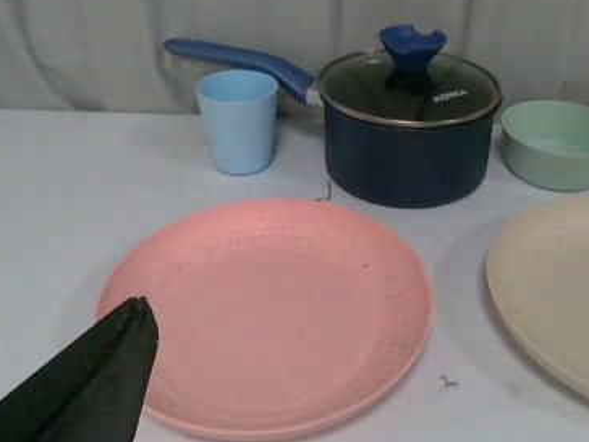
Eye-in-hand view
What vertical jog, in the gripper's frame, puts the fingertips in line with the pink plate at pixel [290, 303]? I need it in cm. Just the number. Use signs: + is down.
24.9
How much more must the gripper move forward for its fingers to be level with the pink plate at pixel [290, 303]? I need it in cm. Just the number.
27.9
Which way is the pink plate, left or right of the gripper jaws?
left
